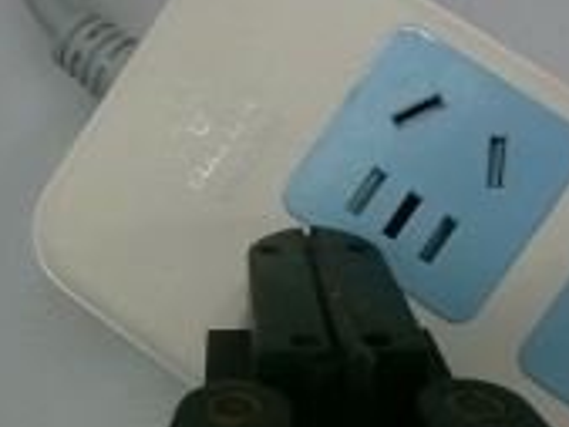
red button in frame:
no
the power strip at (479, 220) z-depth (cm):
10.9
